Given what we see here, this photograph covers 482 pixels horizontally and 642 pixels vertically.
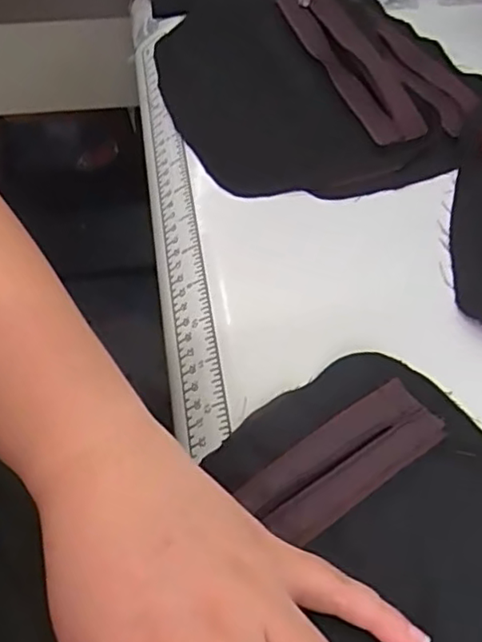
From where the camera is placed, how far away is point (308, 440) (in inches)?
11.02

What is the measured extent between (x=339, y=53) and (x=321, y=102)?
0.050 meters

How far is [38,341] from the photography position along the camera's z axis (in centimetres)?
25.6

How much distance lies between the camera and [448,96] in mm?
416

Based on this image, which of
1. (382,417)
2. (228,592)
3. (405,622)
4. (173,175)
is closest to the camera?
(228,592)

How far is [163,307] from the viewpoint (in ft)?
1.169

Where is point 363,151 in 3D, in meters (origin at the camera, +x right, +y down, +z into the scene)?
(0.077, -0.108, 0.401)

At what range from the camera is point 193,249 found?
0.356 meters

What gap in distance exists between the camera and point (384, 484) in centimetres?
26.7

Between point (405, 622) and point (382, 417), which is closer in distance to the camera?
point (405, 622)

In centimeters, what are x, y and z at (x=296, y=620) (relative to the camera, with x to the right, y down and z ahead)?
(1.8, 10.1, 21.7)

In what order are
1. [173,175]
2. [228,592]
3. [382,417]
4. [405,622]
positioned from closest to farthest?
1. [228,592]
2. [405,622]
3. [382,417]
4. [173,175]

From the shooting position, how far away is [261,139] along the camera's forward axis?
445mm

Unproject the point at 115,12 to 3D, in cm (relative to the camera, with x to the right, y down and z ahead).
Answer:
(-11.1, -27.3, 54.0)

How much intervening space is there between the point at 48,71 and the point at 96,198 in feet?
2.234

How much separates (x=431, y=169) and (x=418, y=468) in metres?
0.197

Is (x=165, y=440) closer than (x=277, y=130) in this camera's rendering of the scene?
Yes

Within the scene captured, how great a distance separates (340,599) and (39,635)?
0.146 m

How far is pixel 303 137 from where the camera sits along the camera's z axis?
418 millimetres

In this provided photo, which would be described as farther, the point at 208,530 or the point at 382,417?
the point at 382,417

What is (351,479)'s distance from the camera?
10.54 inches

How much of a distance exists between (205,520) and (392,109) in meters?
0.291

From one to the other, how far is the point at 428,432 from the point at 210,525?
0.111m
